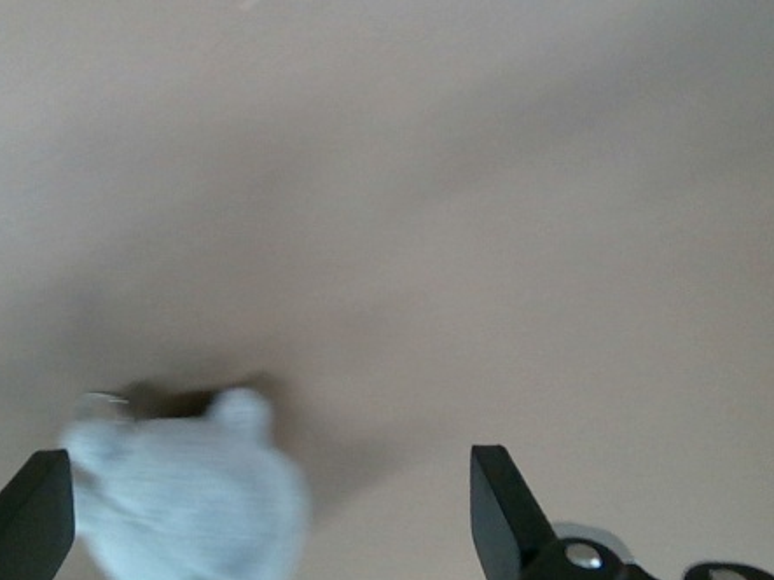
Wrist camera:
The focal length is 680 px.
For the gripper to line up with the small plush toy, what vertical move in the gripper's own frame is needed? About 74 mm down.
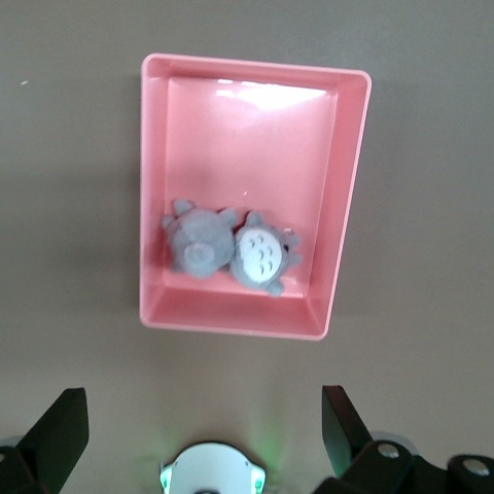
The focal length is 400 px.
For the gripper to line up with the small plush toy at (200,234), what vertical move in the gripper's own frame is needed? About 38 mm up.
